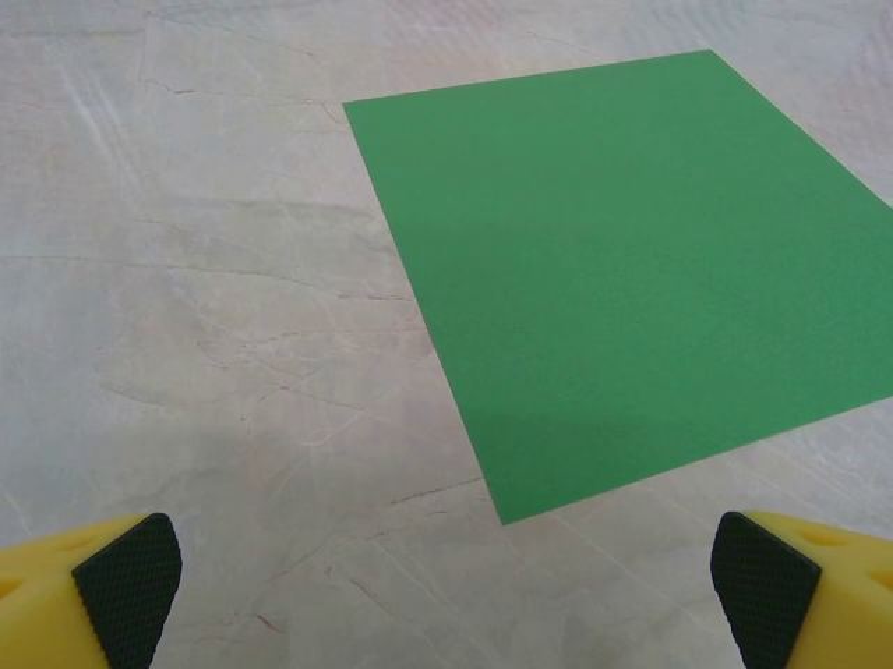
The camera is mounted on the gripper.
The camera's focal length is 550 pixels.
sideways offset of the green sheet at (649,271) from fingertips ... 7.4 cm right
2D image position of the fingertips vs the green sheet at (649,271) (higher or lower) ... lower
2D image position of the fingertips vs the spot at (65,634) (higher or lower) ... higher
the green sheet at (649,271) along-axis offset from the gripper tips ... 11.5 cm
